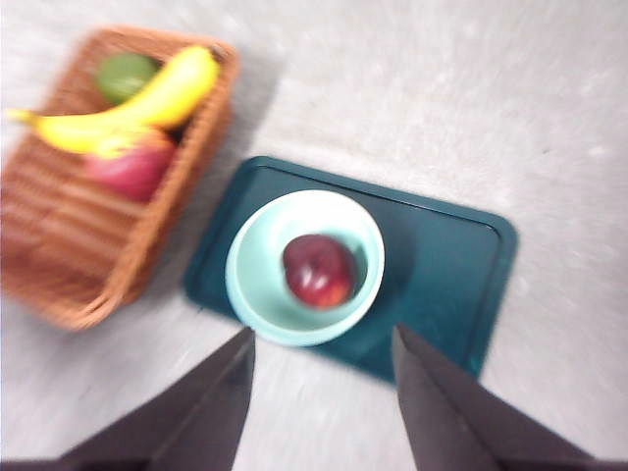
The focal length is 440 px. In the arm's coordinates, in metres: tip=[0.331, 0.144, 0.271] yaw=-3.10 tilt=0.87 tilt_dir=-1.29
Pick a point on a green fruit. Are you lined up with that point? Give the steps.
Green fruit: pixel (126, 74)
Going straight down, the gripper lands at: (406, 414)
Error right in the image ≈ -0.242 m
Error up in the image ≈ 0.310 m
Image right, in the arm's axes = (cos(yaw), sin(yaw)) = (cos(-3.10), sin(-3.10)) = (-0.999, -0.042)
Image up, in the arm's axes = (-sin(yaw), cos(yaw)) = (0.042, -0.999)
Move = error right · image right + error up · image up = -0.242 · (-0.999, -0.042) + 0.310 · (0.042, -0.999) = (0.255, -0.300) m
Target = tip + move = (0.331, 0.144) + (0.255, -0.300) = (0.586, -0.156) m
Length of the move = √(0.255² + (-0.300)²) = 0.394 m
Lined up (within 0.02 m)? 0.394 ≥ 0.02, so no
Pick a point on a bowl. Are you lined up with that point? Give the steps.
Bowl: pixel (257, 285)
Going straight down, the gripper lands at: (406, 414)
Error right in the image ≈ -0.109 m
Error up in the image ≈ 0.097 m
Image right, in the arm's axes = (cos(yaw), sin(yaw)) = (cos(-3.10), sin(-3.10)) = (-0.999, -0.042)
Image up, in the arm's axes = (-sin(yaw), cos(yaw)) = (0.042, -0.999)
Move = error right · image right + error up · image up = -0.109 · (-0.999, -0.042) + 0.097 · (0.042, -0.999) = (0.113, -0.092) m
Target = tip + move = (0.331, 0.144) + (0.113, -0.092) = (0.444, 0.052) m
Length of the move = √(0.113² + (-0.092)²) = 0.146 m
Lined up (within 0.02 m)? 0.146 ≥ 0.02, so no
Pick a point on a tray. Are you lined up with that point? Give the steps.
Tray: pixel (451, 285)
Going straight down, the gripper lands at: (406, 414)
Error right in the image ≈ 0.045 m
Error up in the image ≈ 0.096 m
Image right, in the arm's axes = (cos(yaw), sin(yaw)) = (cos(-3.10), sin(-3.10)) = (-0.999, -0.042)
Image up, in the arm's axes = (-sin(yaw), cos(yaw)) = (0.042, -0.999)
Move = error right · image right + error up · image up = 0.045 · (-0.999, -0.042) + 0.096 · (0.042, -0.999) = (-0.041, -0.098) m
Target = tip + move = (0.331, 0.144) + (-0.041, -0.098) = (0.290, 0.046) m
Length of the move = √((-0.041)² + (-0.098)²) = 0.106 m
Lined up (within 0.02 m)? 0.106 ≥ 0.02, so no
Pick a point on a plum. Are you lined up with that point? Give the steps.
Plum: pixel (319, 270)
Going straight down, the gripper lands at: (406, 414)
Error right in the image ≈ -0.050 m
Error up in the image ≈ 0.095 m
Image right, in the arm's axes = (cos(yaw), sin(yaw)) = (cos(-3.10), sin(-3.10)) = (-0.999, -0.042)
Image up, in the arm's axes = (-sin(yaw), cos(yaw)) = (0.042, -0.999)
Move = error right · image right + error up · image up = -0.050 · (-0.999, -0.042) + 0.095 · (0.042, -0.999) = (0.054, -0.093) m
Target = tip + move = (0.331, 0.144) + (0.054, -0.093) = (0.385, 0.051) m
Length of the move = √(0.054² + (-0.093)²) = 0.108 m
Lined up (within 0.02 m)? 0.108 ≥ 0.02, so no
